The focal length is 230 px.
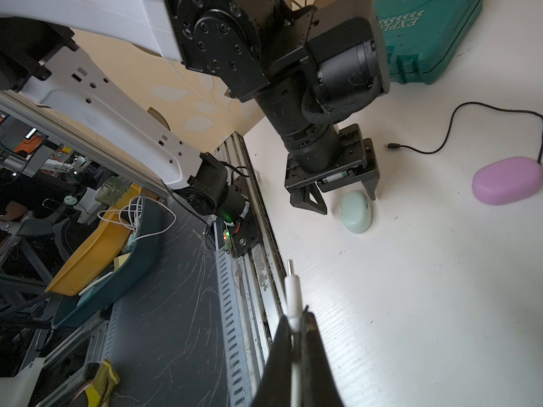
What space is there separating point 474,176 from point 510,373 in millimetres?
191

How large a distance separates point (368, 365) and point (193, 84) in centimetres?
67.1

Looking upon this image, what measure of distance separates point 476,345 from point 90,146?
82.5 cm

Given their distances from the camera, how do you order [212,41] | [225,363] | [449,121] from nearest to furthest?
[212,41], [449,121], [225,363]

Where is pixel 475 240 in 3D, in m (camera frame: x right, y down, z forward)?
(0.225, 0.038, 0.230)

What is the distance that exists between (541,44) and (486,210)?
24.8 centimetres

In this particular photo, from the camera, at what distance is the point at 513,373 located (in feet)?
0.577

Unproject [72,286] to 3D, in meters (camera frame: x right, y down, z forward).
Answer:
(-0.545, 0.213, 0.691)

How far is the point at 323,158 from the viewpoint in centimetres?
26.0

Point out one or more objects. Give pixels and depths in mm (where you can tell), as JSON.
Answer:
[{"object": "black cable", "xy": [490, 105]}, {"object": "white charging plug", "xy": [292, 296], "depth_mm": 94}]

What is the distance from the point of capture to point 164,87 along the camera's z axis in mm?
615

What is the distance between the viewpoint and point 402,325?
240mm

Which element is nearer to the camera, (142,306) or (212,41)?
(212,41)

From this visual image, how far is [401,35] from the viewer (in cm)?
37.3

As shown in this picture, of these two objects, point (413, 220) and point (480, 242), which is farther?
point (413, 220)

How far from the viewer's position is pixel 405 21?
0.382m

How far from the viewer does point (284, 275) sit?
15.00 inches

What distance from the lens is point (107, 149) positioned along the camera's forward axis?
659 millimetres
